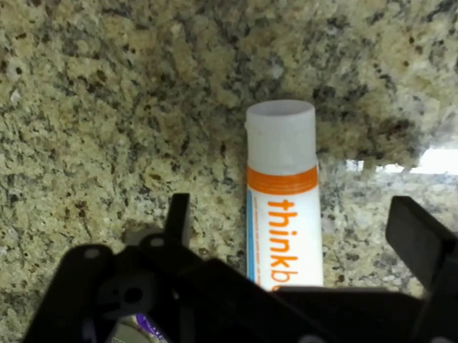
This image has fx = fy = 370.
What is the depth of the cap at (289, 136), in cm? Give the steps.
True size ~ 3.3 cm
Endpoints: (247, 139), (315, 135)
Apparent size = sqrt((315 - 247)**2 + (139 - 135)**2) = 68 px
Distance = focal length * true size / apparent size = 370 * 3.3 / 68 = 18.0 cm
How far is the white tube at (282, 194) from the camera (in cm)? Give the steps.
True size ~ 3.7 cm
Endpoints: (247, 196), (318, 193)
Apparent size = sqrt((318 - 247)**2 + (196 - 193)**2) = 71 px
Distance = focal length * true size / apparent size = 370 * 3.7 / 71 = 19.3 cm
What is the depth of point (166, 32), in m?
0.203
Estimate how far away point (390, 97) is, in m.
0.185
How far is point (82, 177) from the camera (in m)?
0.247
